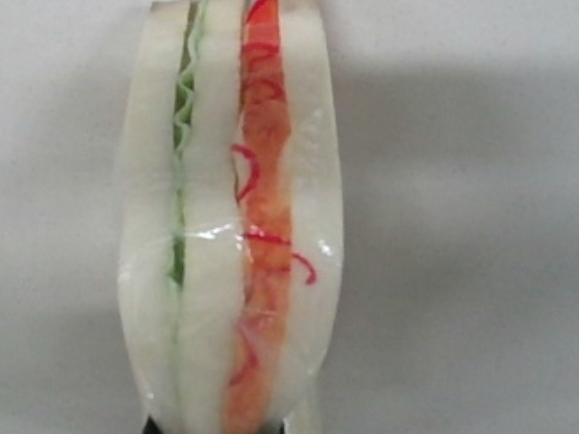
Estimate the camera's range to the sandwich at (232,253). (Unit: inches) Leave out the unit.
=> 5.4
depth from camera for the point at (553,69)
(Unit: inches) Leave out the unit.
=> 8.2
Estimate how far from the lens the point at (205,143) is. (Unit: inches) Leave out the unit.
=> 6.0
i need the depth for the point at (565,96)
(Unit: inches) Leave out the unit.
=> 8.4
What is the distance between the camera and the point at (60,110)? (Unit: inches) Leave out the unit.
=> 8.1
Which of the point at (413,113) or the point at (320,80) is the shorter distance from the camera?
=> point at (320,80)
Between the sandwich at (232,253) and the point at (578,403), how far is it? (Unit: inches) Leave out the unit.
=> 6.8
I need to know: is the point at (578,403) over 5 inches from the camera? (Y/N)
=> Y
